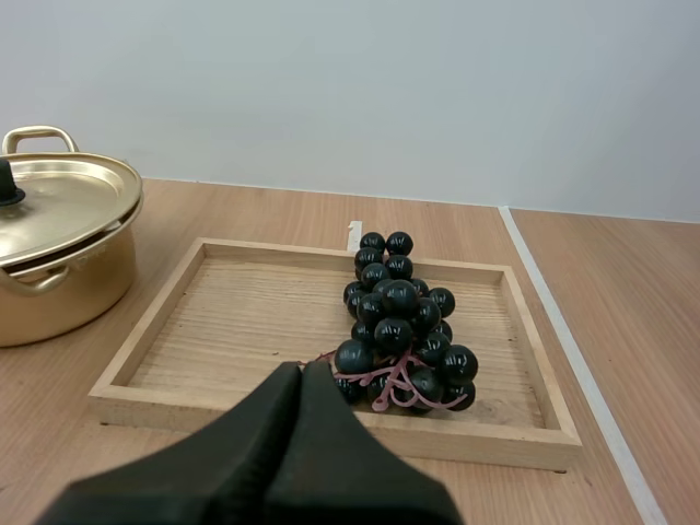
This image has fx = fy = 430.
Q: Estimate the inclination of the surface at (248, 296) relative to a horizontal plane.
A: ~1°
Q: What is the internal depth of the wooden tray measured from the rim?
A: ~16 mm
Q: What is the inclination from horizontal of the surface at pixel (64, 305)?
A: ~75°
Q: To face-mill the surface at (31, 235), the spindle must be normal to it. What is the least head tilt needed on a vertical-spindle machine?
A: ~6°
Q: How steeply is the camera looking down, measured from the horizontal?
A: ~36°
